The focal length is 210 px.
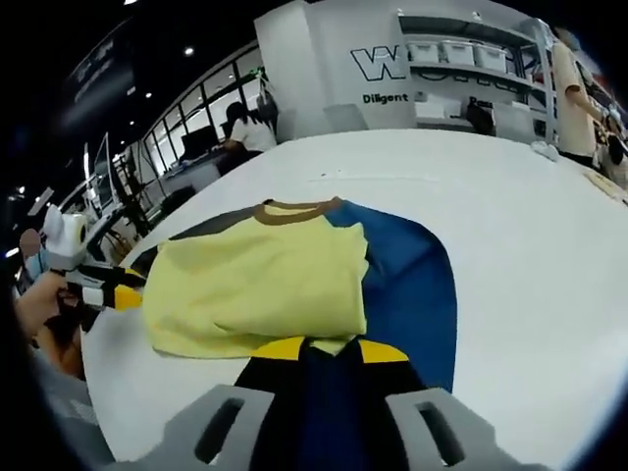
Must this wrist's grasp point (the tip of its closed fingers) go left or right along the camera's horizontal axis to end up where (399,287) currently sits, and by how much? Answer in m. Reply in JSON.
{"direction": "right", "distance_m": 0.046}

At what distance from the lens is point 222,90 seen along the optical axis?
2722mm

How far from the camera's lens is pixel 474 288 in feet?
0.448

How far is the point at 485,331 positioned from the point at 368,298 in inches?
3.75

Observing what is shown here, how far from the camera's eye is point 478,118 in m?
1.204

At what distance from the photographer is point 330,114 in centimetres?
156.8

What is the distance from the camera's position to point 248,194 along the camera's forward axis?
42.2 centimetres

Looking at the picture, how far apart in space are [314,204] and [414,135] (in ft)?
1.851

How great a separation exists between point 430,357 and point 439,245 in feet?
0.345

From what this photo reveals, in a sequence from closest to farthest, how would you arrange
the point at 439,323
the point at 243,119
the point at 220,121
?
the point at 439,323
the point at 243,119
the point at 220,121

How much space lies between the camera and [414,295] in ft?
0.469

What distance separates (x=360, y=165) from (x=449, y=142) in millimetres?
353

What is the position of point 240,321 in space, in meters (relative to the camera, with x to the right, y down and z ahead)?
(-0.060, 0.053, 0.132)

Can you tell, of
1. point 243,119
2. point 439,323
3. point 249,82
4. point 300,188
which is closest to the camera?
point 439,323

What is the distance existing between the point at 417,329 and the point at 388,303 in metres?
0.030

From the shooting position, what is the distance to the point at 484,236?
17.7 centimetres

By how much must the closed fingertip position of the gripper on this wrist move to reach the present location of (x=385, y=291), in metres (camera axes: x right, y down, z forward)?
(0.034, -0.020, 0.025)

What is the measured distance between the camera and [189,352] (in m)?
0.137

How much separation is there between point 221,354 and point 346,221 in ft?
0.625

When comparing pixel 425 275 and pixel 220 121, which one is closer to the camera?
pixel 425 275

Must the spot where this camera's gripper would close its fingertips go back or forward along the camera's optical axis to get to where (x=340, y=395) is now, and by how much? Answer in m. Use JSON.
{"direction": "back", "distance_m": 0.032}

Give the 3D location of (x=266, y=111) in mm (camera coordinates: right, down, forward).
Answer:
(-695, -1582, 1980)

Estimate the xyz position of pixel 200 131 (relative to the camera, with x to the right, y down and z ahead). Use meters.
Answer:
(-1.697, -1.554, 2.116)

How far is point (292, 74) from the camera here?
1739 millimetres

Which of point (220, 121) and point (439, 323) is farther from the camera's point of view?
point (220, 121)

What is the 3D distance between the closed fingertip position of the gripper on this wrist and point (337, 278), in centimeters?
3.6

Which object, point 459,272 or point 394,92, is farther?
point 394,92
